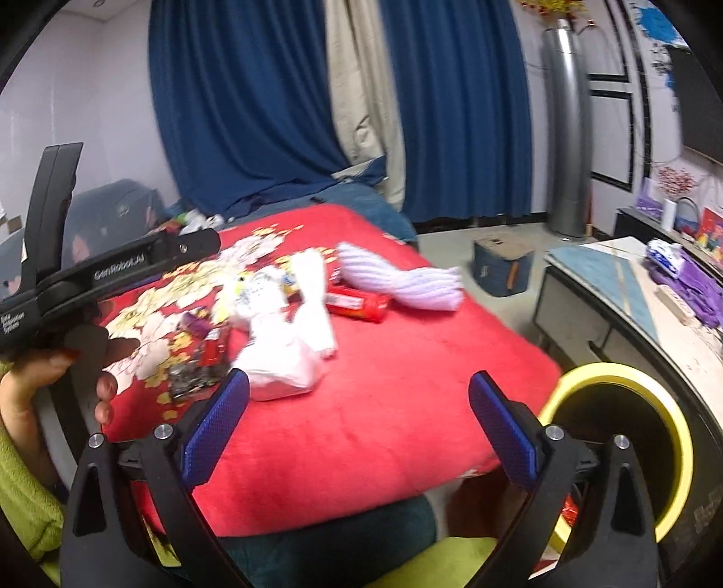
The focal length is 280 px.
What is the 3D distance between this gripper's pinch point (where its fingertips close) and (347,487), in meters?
0.107

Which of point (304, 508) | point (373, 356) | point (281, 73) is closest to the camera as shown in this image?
point (304, 508)

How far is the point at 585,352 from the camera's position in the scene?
0.593 metres

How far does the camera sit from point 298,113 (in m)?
1.432

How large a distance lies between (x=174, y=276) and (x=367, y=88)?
1.578 meters

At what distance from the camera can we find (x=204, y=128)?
4.188 ft

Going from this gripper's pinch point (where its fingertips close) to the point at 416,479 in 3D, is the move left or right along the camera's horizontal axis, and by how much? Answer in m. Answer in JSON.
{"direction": "right", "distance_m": 0.042}

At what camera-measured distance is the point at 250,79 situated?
1227 millimetres

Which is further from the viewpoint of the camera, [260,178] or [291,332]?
[260,178]

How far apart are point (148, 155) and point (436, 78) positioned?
2.052 m

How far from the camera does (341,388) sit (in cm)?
22.7

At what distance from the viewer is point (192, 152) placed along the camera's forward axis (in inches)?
51.19

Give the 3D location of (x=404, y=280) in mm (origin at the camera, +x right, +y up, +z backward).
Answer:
(47, 18, -291)

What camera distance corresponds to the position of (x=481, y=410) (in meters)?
0.095

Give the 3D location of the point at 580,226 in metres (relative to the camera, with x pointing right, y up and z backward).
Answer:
(1.829, 0.583, -1.700)

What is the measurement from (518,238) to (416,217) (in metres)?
0.829

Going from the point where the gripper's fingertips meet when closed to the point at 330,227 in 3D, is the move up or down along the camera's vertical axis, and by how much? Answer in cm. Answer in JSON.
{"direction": "up", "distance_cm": 18.6}

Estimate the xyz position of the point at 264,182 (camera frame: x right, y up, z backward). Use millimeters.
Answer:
(-583, 701, -1523)

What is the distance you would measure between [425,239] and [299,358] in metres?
1.879

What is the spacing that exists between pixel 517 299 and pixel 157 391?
1421 millimetres

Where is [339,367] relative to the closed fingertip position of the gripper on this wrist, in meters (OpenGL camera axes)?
(-0.019, -0.028, -0.120)

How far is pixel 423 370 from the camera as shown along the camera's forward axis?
0.235 meters

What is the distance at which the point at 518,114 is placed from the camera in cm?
147.7

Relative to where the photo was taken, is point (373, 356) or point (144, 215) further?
point (144, 215)

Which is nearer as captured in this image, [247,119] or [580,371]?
[580,371]

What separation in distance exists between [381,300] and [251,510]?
240 millimetres

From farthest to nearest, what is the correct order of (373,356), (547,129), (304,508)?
(547,129), (373,356), (304,508)
